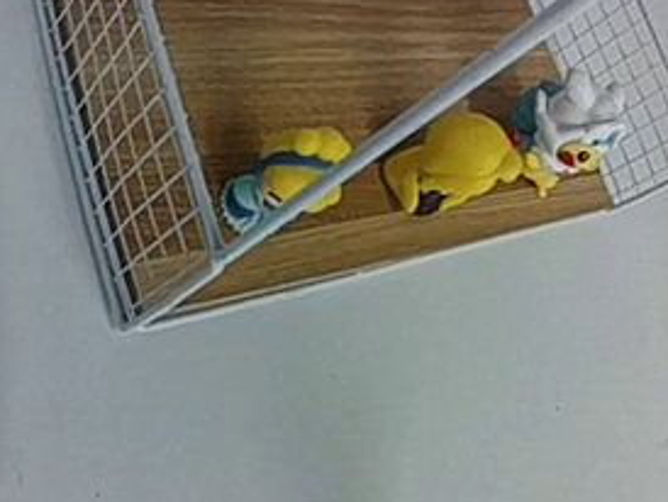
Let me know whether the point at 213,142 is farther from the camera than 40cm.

no

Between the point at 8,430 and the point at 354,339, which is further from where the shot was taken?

the point at 354,339

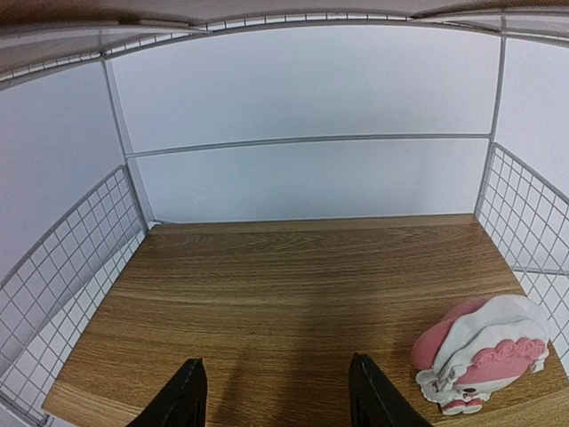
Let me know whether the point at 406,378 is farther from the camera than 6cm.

yes

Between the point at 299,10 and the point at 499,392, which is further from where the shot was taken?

the point at 299,10

